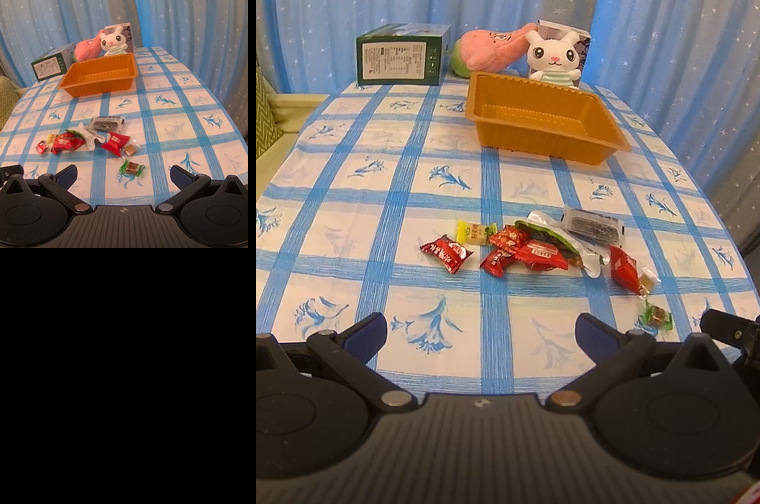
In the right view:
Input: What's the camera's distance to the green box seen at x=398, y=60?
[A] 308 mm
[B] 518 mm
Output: [B] 518 mm
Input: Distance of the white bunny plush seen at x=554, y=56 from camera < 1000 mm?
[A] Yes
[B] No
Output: [A] Yes
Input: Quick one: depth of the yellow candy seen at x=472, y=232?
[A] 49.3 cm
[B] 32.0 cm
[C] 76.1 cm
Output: [B] 32.0 cm
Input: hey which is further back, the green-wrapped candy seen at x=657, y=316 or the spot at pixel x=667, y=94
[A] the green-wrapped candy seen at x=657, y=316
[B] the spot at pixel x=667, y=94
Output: [B] the spot at pixel x=667, y=94
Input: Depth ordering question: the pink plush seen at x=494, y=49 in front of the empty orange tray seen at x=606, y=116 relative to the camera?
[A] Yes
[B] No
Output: [B] No
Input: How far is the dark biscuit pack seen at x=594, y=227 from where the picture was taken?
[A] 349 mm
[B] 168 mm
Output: [A] 349 mm
